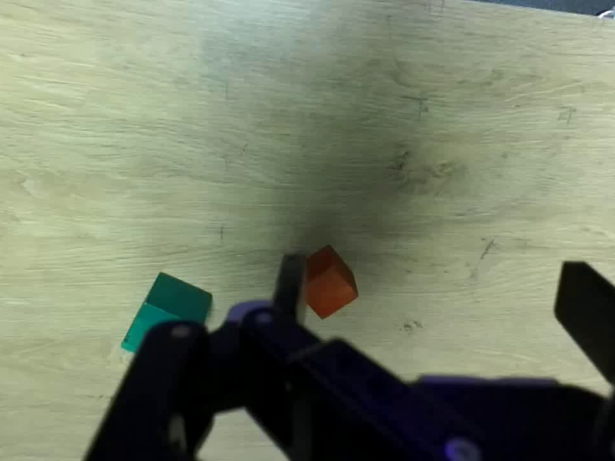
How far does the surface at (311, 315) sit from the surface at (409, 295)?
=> The distance is about 9.5 cm.
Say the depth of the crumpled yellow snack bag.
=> I can't see the crumpled yellow snack bag here.
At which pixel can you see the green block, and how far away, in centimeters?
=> (168, 308), 39.7 cm
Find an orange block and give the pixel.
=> (331, 289)
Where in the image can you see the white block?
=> I can't see the white block here.
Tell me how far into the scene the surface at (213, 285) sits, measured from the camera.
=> I'd say 42.6 cm.
